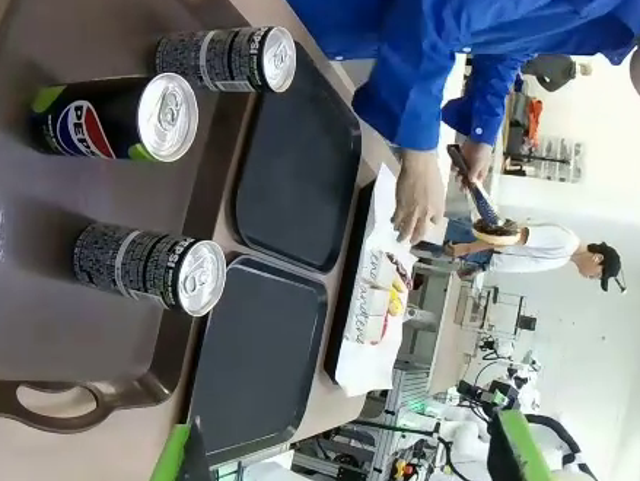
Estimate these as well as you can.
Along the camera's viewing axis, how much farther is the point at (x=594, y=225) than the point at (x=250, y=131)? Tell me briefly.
Approximately 3.805 m.

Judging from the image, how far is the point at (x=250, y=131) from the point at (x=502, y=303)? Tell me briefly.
About 3.994 m, straight-line.

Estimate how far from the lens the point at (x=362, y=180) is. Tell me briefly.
The camera is 0.973 m from the point at (x=362, y=180).

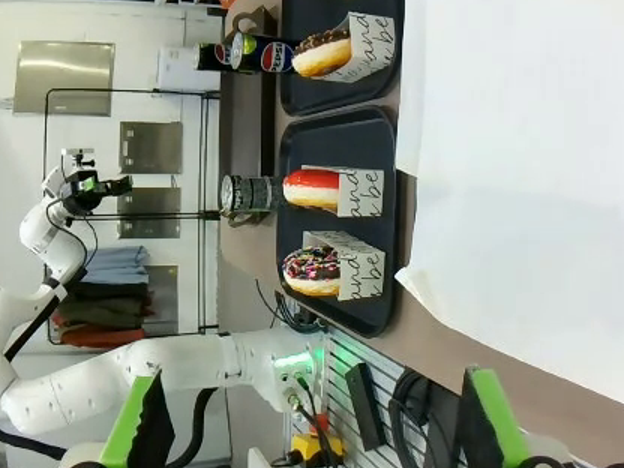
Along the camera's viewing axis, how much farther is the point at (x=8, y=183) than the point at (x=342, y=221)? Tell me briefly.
Approximately 3.086 m.

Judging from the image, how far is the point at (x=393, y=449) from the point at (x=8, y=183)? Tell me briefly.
About 3.906 m, straight-line.

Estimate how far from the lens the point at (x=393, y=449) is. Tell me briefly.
The camera is 0.857 m from the point at (x=393, y=449).

